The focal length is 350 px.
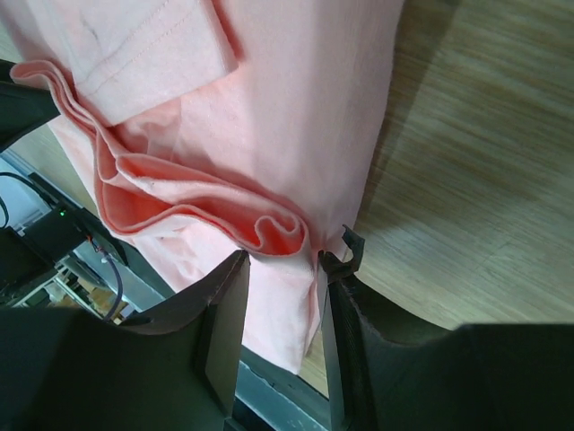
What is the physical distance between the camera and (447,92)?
0.09 meters

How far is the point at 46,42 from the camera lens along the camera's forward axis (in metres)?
0.18

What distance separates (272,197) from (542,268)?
9.3 cm

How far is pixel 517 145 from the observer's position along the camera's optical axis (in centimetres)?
8.5

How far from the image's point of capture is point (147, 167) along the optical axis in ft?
0.53

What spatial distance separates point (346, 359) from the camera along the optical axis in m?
0.07

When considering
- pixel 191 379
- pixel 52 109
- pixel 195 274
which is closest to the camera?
pixel 191 379

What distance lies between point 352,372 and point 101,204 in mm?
157

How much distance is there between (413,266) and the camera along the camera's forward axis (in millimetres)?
138

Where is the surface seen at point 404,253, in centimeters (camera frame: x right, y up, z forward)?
(4.5, -1.5, 13.7)

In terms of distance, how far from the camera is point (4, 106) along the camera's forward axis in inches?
7.44

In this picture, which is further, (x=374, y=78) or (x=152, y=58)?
(x=152, y=58)

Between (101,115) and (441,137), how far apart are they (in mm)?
157

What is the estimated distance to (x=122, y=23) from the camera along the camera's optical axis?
4.93 inches

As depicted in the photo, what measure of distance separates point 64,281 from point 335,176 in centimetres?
437.0

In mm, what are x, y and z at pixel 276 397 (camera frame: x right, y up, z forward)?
(-17, -267, 513)

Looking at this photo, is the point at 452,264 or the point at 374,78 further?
the point at 452,264
